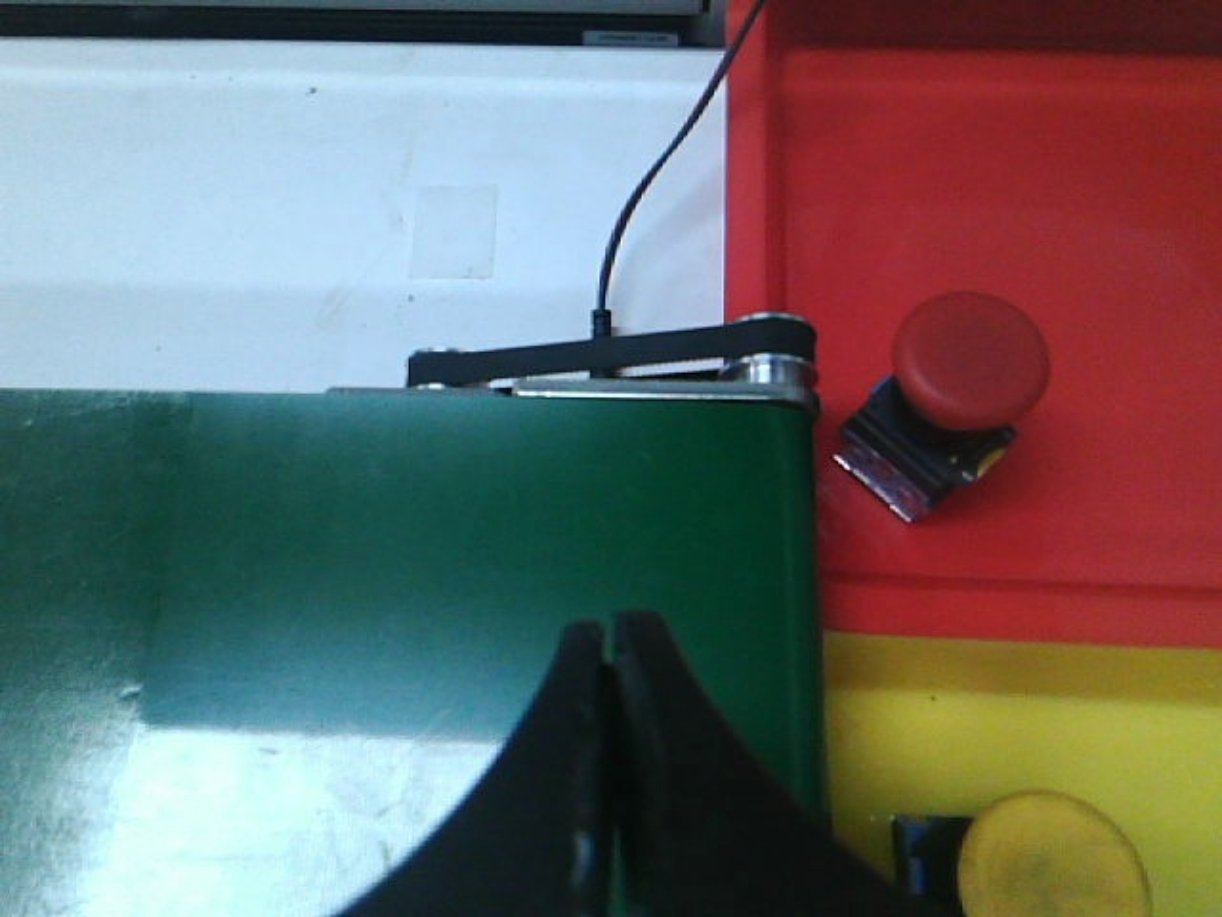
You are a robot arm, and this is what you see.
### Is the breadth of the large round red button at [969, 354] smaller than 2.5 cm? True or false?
false

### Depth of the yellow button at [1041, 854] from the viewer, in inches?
7.6 in

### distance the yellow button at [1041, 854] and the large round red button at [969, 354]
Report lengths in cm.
11.3 cm

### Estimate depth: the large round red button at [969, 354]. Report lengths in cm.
23.3 cm

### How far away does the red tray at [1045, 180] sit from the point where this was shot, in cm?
34.5 cm

